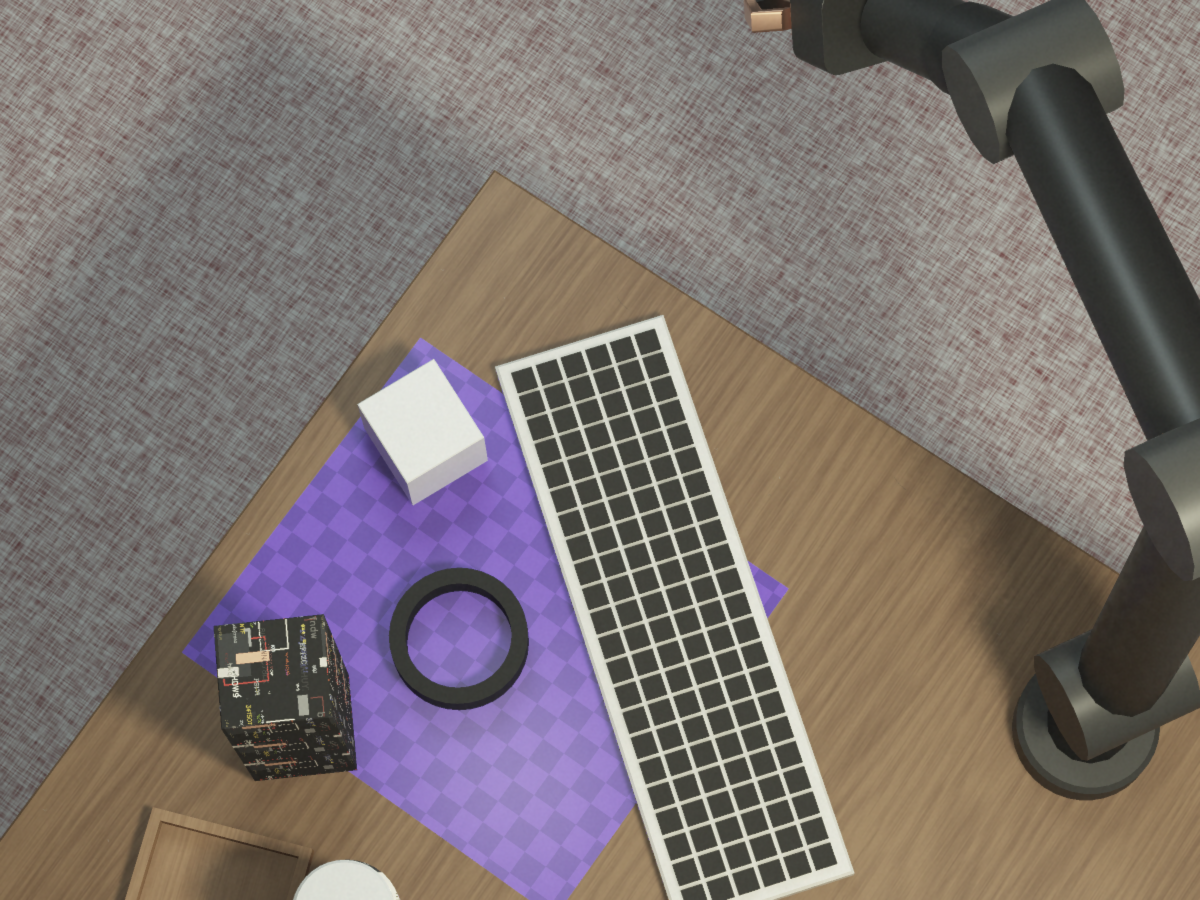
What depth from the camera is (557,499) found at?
237.8 cm

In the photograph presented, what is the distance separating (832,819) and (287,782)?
389 mm

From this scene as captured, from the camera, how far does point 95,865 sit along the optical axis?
7.633 feet

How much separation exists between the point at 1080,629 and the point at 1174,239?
831 millimetres

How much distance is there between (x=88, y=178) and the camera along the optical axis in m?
3.131

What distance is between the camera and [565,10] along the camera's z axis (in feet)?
10.408

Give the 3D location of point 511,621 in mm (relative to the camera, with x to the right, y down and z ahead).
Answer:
(-63, 123, 2347)

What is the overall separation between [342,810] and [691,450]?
36.2cm

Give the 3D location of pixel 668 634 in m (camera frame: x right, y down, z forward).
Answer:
(0.049, 0.132, 2.350)

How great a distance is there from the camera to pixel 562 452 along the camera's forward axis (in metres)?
2.391

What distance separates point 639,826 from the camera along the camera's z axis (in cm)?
233.0

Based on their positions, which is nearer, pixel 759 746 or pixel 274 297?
pixel 759 746

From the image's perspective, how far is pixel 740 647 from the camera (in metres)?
2.350

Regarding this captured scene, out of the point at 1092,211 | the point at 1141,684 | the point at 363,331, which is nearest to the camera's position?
the point at 1092,211

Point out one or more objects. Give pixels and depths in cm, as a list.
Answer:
- box (423, 432): 234.5 cm

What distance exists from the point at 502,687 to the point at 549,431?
194 millimetres

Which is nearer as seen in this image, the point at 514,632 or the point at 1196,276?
the point at 514,632

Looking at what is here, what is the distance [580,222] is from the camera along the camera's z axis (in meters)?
3.113
